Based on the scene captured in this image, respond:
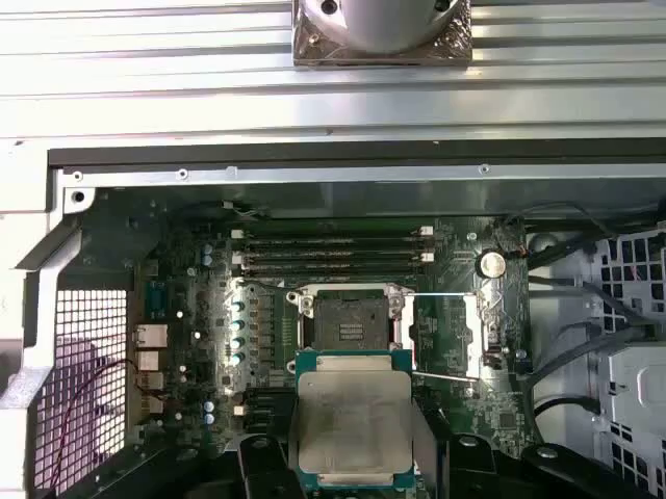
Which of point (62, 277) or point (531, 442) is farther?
point (531, 442)

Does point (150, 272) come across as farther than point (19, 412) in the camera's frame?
Yes

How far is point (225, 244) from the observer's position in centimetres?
33.7

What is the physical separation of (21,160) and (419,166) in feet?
0.613

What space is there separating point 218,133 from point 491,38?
26.2 centimetres

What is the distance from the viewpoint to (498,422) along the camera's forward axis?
12.68 inches

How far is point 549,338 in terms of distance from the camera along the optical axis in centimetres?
33.9

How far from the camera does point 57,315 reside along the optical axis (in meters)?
0.225

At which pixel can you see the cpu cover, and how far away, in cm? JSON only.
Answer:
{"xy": [446, 335], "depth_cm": 32.8}

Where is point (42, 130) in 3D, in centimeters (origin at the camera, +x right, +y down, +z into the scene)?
(-26.1, -11.2, 36.9)

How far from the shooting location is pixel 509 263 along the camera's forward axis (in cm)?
33.2

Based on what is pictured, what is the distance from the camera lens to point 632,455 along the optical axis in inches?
11.93

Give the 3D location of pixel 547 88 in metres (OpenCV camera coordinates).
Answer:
(0.195, -0.148, 0.366)

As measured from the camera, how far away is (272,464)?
3.88 inches

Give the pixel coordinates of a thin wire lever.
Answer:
(446, 376)

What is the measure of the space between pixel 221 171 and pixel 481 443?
15.0 cm

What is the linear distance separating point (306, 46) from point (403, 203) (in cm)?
18.0

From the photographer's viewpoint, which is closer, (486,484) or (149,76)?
(486,484)

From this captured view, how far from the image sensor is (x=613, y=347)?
0.252 m
